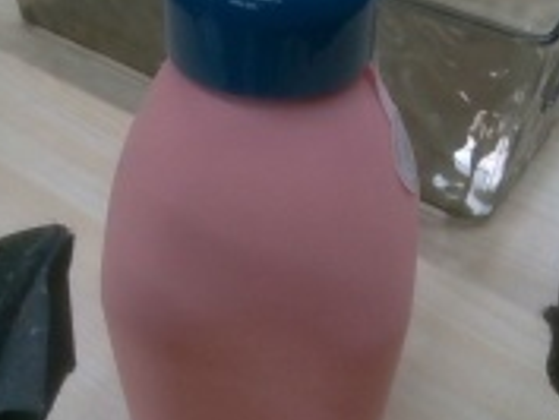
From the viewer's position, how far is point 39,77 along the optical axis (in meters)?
0.316

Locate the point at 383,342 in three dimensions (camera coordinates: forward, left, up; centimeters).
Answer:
(14.3, -2.1, -2.7)

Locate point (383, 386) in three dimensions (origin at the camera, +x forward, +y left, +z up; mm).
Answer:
(157, -24, -40)

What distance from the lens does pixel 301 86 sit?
0.113m

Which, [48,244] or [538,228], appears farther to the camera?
[538,228]

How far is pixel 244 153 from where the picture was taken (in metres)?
0.119

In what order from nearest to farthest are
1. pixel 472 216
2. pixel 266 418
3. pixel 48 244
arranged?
pixel 48 244
pixel 266 418
pixel 472 216

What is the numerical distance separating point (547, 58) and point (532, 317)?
0.271 feet

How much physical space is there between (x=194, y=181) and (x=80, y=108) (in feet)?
0.641

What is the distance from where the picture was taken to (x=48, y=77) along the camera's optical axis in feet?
1.038

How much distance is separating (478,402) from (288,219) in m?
0.113

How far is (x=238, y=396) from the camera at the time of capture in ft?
0.507

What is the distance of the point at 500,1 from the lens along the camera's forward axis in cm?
35.8

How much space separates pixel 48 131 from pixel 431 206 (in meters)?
0.161

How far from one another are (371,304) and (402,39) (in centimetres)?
11.4

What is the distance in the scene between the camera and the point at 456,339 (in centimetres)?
22.0

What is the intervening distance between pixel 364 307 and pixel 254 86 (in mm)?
50

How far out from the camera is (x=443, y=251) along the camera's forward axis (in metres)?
0.247

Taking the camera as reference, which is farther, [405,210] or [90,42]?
[90,42]

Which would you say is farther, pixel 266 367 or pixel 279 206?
pixel 266 367

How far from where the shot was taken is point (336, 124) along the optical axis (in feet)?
0.392

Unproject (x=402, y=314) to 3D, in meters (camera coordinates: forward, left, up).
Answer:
(0.145, -0.026, -0.022)

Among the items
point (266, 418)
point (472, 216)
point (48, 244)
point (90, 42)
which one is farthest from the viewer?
point (90, 42)
